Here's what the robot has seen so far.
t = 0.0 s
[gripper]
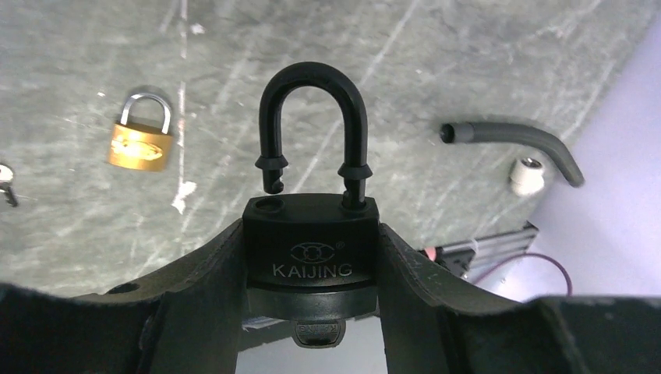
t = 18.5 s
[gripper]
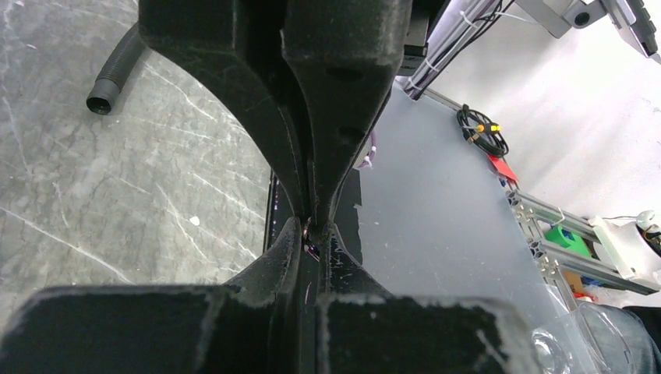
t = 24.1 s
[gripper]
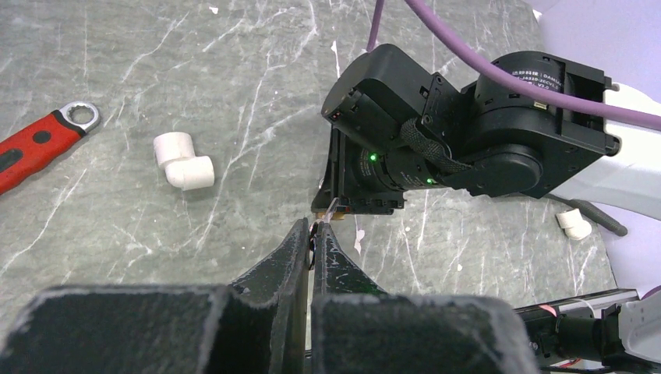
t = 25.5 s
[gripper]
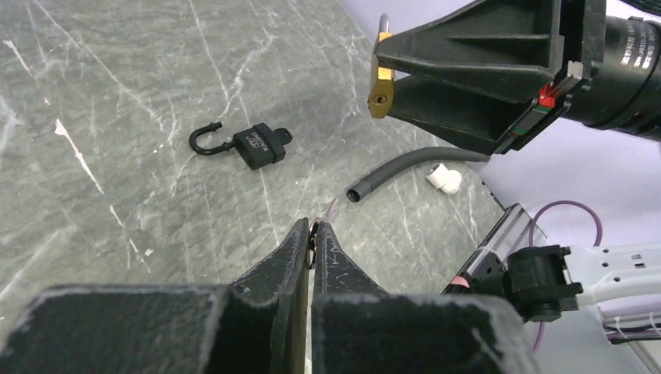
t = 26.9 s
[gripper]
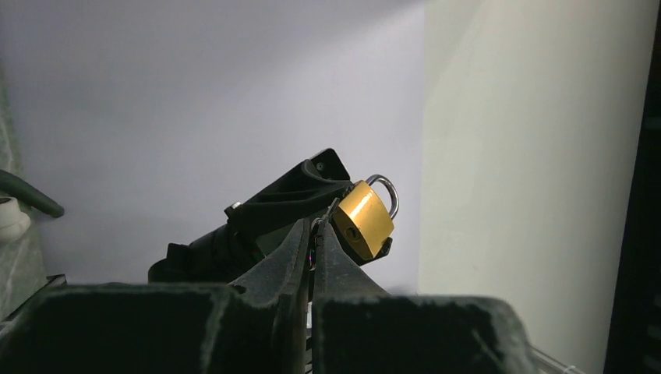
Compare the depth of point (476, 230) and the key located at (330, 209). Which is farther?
Point (476, 230).
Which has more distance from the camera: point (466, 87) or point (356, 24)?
Point (466, 87).
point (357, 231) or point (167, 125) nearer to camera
Point (357, 231).
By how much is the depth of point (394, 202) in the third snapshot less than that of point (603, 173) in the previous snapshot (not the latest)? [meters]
0.237 m.
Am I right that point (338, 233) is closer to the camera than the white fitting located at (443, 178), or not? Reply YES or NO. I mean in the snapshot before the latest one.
YES.
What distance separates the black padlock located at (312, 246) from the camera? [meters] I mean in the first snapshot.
Around 0.125 m.
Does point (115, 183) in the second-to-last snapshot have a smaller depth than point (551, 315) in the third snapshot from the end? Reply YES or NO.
YES.
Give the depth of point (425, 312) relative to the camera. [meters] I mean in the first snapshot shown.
Around 0.071 m.
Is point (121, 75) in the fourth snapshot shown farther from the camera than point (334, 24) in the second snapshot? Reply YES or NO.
YES.
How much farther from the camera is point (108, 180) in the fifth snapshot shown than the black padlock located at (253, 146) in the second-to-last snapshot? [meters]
0.209 m.
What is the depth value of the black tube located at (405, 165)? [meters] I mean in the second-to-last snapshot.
Around 0.570 m.
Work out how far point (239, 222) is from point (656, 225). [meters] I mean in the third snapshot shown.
Around 0.812 m.
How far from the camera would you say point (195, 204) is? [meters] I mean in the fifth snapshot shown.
Around 0.699 m.
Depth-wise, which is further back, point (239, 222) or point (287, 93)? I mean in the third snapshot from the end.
Point (287, 93).
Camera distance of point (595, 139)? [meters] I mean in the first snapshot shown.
Around 0.571 m.
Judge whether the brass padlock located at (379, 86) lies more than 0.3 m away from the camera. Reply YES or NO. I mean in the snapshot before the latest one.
NO.
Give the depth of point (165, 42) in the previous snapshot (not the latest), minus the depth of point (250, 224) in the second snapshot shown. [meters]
0.107 m.
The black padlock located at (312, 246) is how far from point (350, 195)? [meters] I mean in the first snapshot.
Around 0.024 m.
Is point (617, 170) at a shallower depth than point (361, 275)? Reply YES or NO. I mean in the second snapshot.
NO.
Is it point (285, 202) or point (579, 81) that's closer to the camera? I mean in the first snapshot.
Point (285, 202).
